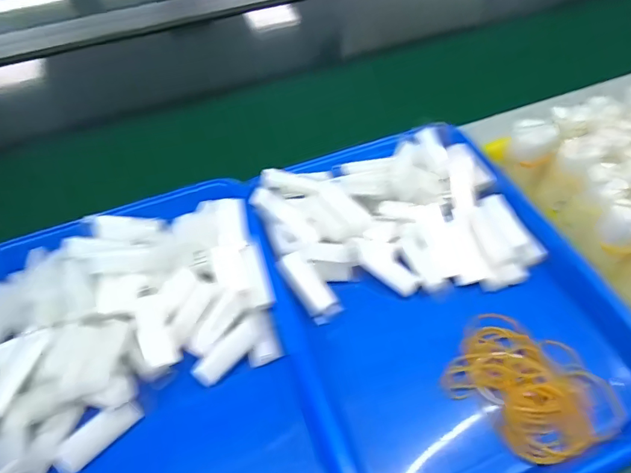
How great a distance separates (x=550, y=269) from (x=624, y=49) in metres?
1.861

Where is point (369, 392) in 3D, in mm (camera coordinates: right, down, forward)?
(46, 132, 367)

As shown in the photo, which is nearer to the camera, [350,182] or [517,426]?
[517,426]

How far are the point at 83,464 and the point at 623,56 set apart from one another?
7.074 ft

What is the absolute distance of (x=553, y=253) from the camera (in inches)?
14.40

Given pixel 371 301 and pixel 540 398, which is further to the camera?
pixel 371 301

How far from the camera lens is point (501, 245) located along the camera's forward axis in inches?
14.70

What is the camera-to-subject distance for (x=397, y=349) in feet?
1.235

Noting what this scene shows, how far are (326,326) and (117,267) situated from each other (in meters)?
0.180

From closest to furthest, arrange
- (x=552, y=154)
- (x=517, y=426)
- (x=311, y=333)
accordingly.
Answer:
(x=517, y=426)
(x=311, y=333)
(x=552, y=154)

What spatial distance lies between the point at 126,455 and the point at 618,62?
84.58 inches

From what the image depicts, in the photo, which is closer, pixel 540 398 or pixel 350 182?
pixel 540 398

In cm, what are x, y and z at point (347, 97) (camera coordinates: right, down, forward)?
(16.3, -71.7, 224.2)

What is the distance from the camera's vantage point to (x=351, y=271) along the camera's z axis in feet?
1.245

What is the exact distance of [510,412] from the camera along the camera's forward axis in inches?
12.09

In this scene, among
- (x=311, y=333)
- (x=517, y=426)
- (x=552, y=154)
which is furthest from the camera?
(x=552, y=154)

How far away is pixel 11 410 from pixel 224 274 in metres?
0.173

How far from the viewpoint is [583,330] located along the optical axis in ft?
1.116

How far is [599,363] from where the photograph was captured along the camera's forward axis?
1.078 ft

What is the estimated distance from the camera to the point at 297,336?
13.77 inches

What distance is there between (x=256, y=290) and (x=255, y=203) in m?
0.093

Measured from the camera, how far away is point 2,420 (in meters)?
0.298

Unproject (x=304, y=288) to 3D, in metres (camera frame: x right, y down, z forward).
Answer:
(-0.009, 0.043, 0.363)
